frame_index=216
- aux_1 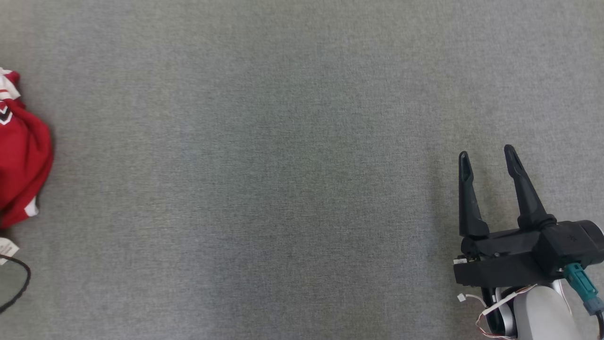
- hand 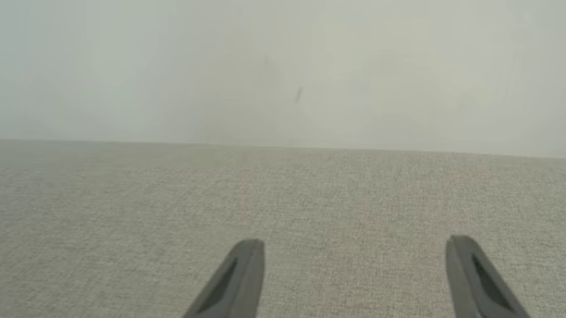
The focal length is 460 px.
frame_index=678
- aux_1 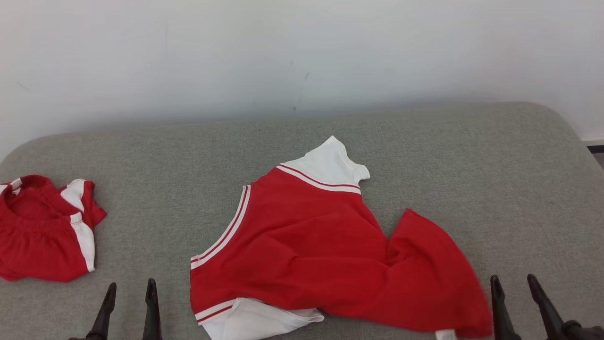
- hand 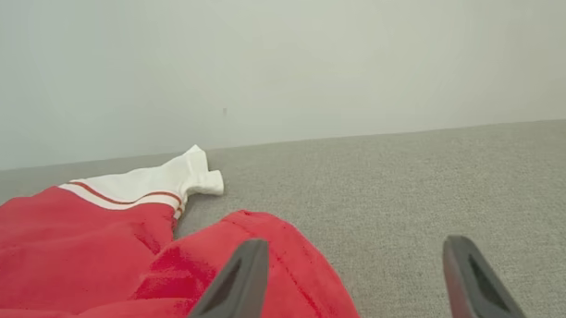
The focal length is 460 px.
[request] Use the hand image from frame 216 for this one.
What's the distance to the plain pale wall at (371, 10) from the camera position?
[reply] about 46.6 centimetres
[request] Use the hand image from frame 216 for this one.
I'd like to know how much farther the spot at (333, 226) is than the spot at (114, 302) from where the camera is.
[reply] about 3.9 centimetres
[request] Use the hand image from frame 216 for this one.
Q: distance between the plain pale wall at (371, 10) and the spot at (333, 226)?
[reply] about 29.6 centimetres
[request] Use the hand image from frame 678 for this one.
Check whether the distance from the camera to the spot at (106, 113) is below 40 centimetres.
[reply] no
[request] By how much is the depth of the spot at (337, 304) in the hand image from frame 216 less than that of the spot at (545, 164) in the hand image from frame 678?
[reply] 18.4 centimetres
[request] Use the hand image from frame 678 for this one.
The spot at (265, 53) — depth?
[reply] about 64.2 centimetres
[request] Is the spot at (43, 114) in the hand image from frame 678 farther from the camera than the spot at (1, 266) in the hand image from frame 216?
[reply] yes
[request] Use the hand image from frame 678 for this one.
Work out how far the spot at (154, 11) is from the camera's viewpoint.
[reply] about 64.6 centimetres
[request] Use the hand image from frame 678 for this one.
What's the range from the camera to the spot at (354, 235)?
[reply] about 30.3 centimetres
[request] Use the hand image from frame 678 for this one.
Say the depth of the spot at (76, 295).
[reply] about 28.2 centimetres
